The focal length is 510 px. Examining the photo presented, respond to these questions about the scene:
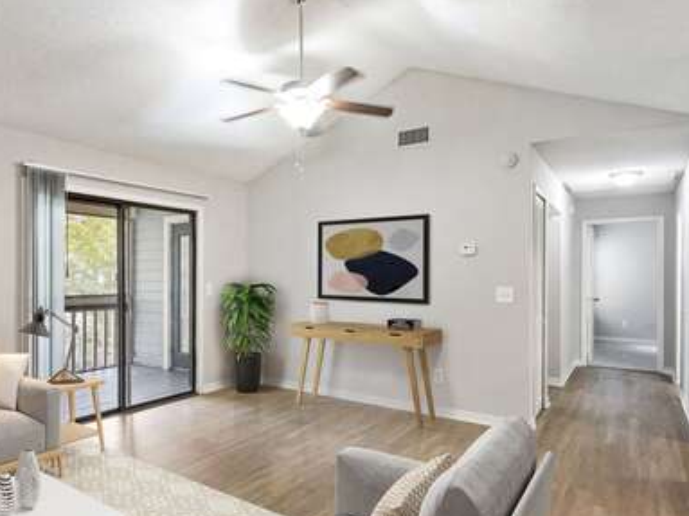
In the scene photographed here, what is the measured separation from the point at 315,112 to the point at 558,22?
1.42 m

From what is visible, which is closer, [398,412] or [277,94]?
[277,94]

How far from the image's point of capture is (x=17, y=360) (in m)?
3.23

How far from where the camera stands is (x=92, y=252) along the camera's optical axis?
449 cm

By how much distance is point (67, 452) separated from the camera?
349 cm

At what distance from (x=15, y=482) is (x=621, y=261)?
1000 centimetres

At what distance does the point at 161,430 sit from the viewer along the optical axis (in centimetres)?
411

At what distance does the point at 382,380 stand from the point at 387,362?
20 cm

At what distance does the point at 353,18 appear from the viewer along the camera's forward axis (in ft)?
12.6

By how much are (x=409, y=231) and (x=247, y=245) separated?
2.12 meters

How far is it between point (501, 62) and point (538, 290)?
2135mm

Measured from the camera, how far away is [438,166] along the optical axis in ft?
16.3

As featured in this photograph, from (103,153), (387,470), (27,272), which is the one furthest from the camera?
(103,153)

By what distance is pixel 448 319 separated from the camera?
16.0ft

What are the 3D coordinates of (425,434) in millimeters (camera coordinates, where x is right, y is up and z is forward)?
(656, -1472, 4291)

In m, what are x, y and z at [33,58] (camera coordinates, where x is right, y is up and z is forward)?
(-2.03, 1.30, 3.18)

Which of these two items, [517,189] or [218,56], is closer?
[218,56]

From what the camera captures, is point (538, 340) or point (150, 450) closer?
point (150, 450)

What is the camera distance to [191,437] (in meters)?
3.96

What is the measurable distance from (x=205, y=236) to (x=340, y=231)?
59.2 inches

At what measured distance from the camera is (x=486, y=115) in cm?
474

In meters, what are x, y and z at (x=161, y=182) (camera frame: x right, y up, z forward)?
(-1.86, 0.76, 5.02)

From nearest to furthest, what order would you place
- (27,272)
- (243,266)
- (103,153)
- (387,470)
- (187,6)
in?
(387,470), (187,6), (27,272), (103,153), (243,266)
